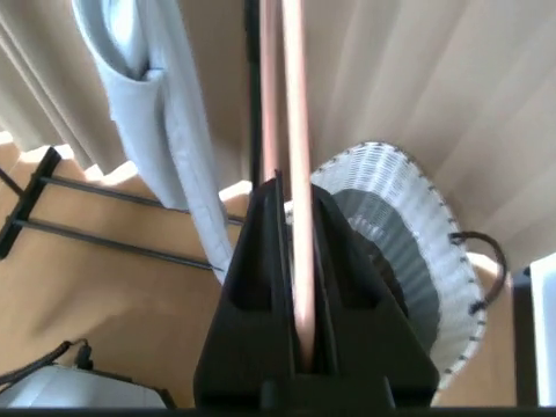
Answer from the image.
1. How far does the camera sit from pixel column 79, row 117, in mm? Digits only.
986
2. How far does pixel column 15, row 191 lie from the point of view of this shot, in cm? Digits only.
112.3
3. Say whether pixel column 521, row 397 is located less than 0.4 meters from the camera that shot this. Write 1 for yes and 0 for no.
0
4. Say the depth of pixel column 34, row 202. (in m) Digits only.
1.139
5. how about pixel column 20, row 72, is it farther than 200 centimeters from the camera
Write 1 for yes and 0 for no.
0
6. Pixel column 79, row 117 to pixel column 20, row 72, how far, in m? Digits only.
0.167
